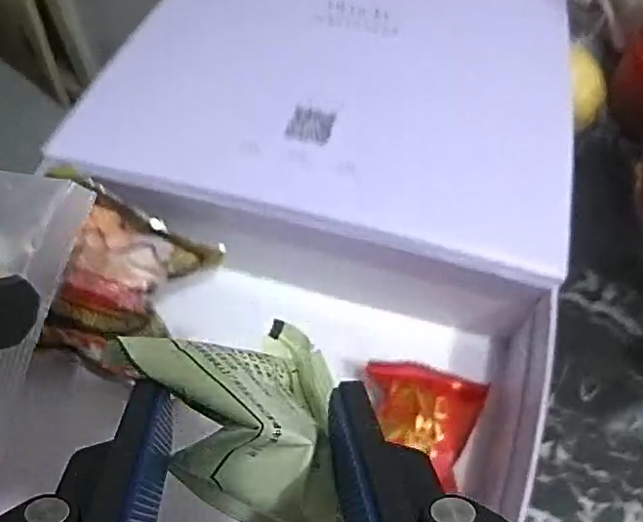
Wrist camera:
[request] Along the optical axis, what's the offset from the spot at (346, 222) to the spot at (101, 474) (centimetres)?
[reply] -14.2 centimetres
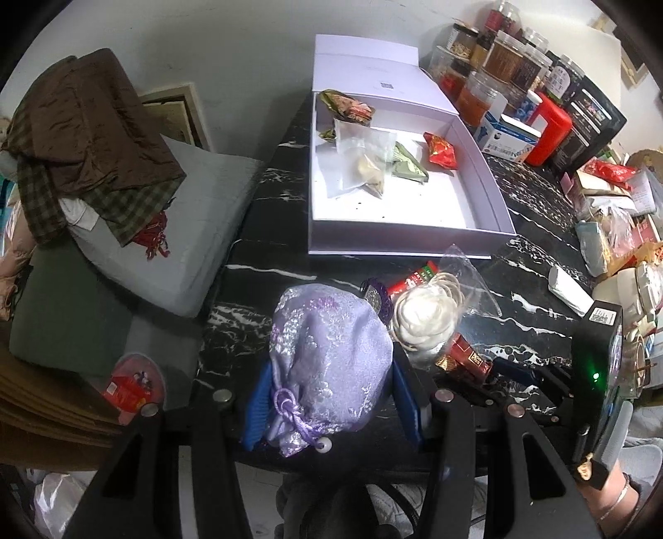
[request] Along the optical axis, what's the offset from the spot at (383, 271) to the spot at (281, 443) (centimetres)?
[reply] -17.1 centimetres
